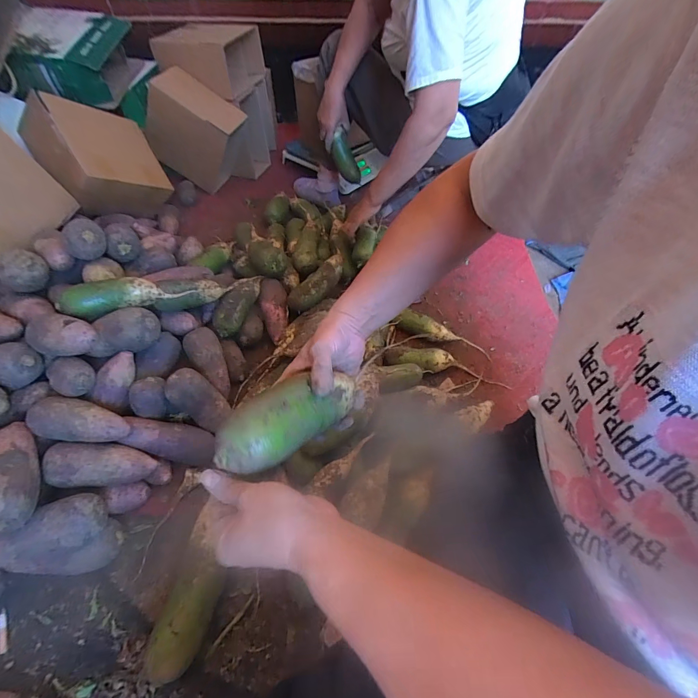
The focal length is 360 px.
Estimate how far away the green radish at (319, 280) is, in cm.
87.3
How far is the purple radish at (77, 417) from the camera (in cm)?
56.9
